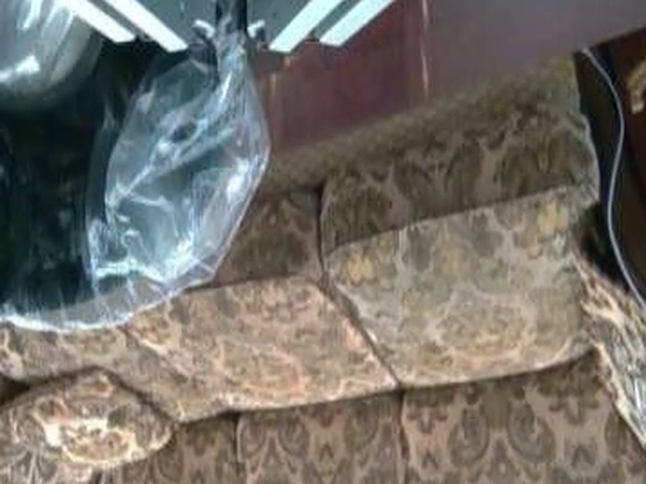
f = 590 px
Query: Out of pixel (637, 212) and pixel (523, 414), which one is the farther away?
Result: pixel (523, 414)
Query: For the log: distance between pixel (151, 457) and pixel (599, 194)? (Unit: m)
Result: approximately 1.46 m
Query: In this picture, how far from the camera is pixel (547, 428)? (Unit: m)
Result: approximately 1.49 m
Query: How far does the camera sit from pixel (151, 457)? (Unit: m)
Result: approximately 1.89 m
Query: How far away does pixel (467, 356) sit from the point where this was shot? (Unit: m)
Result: approximately 1.46 m
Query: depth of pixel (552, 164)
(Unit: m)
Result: approximately 1.09 m
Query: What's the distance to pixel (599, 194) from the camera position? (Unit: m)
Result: approximately 1.08 m
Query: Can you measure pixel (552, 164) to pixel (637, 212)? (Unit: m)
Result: approximately 0.15 m
